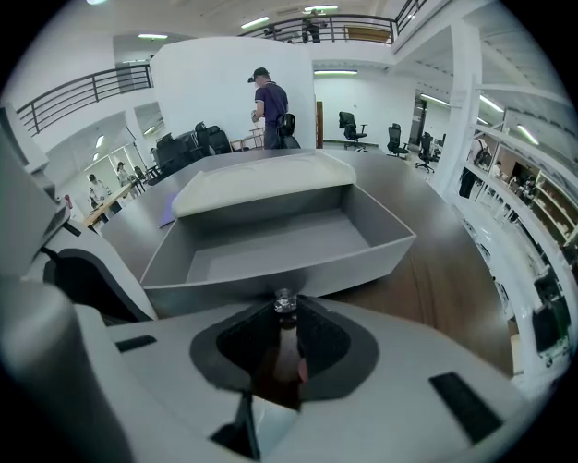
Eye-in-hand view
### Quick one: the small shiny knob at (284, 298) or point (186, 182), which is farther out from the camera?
point (186, 182)

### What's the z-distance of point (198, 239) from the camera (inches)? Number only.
7.6

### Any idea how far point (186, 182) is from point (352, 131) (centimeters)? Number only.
456.8

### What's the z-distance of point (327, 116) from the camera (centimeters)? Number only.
355.8

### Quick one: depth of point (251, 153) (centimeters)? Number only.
69.5

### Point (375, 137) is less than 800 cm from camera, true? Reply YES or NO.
YES

